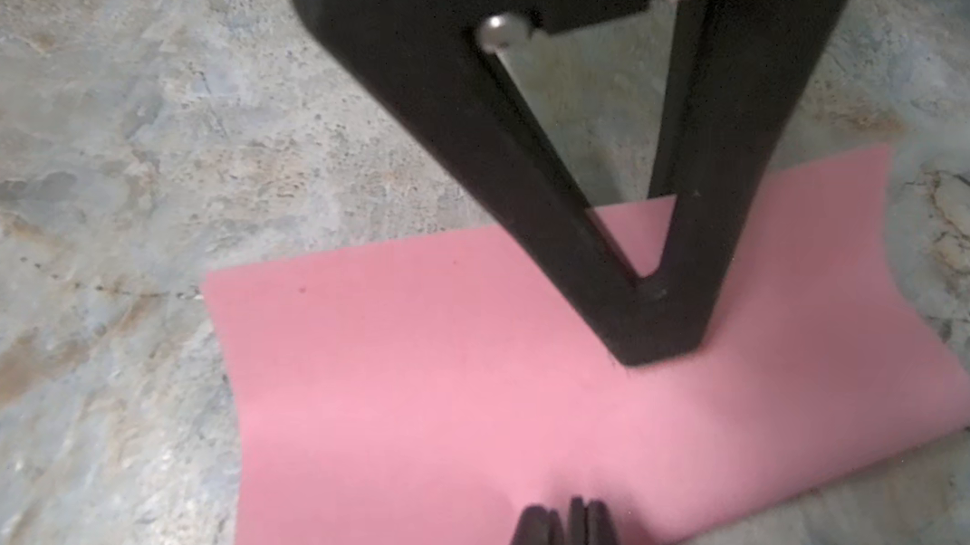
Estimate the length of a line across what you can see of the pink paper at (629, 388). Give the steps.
True size ≈ 12.7 cm
Edge pixels: (244, 461), (932, 331)
Apparent size = sqrt((932 - 244)^2 + (461 - 331)^2) = 700 px
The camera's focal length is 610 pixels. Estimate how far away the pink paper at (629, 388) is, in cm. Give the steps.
Distance from the camera = focal length * true size / apparent size = 610 * 12.7 / 700 = 11.1 cm
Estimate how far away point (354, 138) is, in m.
0.145
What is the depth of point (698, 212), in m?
0.089
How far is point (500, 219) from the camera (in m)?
0.085
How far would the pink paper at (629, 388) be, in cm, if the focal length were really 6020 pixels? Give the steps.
Distance from the camera = focal length * true size / apparent size = 6020 * 12.7 / 700 = 109.2 cm
